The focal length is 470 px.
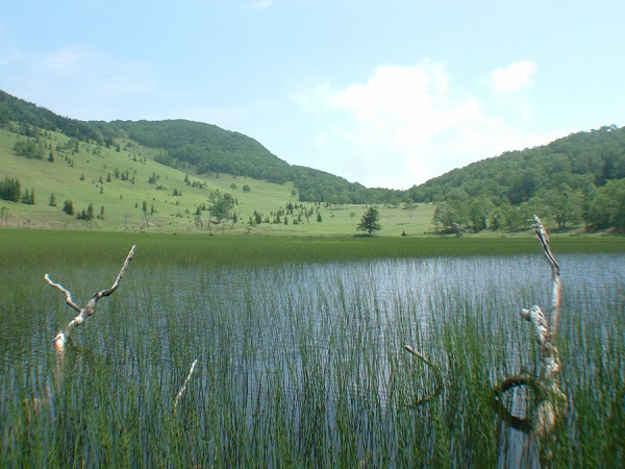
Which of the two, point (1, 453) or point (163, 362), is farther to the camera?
point (163, 362)

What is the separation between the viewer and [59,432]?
574 cm

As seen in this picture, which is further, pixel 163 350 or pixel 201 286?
pixel 201 286

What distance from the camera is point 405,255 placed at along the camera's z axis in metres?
40.4

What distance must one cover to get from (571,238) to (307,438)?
80855 mm

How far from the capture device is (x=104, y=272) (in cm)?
2316

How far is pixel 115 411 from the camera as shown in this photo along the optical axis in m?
5.68

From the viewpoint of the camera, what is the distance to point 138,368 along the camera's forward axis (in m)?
8.60

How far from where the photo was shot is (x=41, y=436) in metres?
5.73

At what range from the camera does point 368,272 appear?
26.5 m

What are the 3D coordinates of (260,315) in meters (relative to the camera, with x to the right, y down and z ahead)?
(-1.58, 2.44, 14.08)

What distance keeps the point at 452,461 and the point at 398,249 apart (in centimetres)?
4204

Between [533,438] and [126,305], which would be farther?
[126,305]

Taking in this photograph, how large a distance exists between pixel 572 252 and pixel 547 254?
126 feet

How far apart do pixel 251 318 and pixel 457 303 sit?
5563 mm

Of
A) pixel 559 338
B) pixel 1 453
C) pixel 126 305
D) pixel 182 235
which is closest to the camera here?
pixel 1 453

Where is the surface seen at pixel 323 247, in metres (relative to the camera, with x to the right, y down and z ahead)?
(1.02, 1.32, 47.19)

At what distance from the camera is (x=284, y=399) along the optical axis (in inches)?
272

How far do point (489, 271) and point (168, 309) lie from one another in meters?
18.7

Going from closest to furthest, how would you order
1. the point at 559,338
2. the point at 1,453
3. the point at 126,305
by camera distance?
the point at 1,453 → the point at 559,338 → the point at 126,305

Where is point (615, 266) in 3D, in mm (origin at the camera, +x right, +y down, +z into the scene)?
(18311, 1943, 29892)

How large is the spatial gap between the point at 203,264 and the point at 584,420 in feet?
81.5

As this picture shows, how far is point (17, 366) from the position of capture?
7672mm
